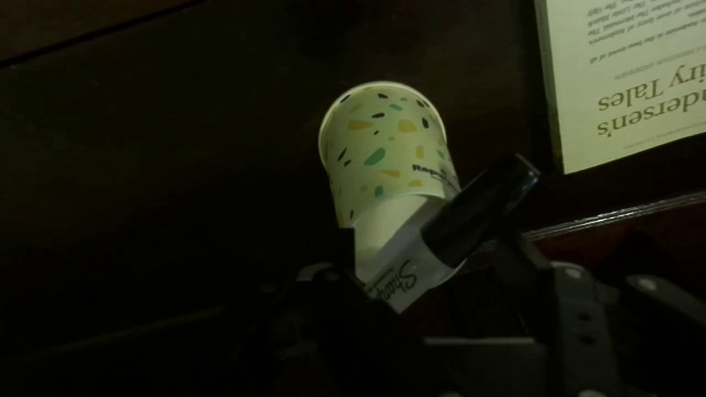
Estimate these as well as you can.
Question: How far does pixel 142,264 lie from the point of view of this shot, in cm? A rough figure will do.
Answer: That's 32cm.

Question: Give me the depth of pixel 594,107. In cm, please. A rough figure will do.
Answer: 25cm.

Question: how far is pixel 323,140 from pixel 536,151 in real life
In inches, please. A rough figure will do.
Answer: I get 6in.

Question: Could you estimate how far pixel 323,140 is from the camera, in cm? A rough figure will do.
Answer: The depth is 26cm.

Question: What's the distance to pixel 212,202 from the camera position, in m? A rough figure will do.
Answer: That's 0.30m.

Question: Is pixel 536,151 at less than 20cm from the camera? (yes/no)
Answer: no

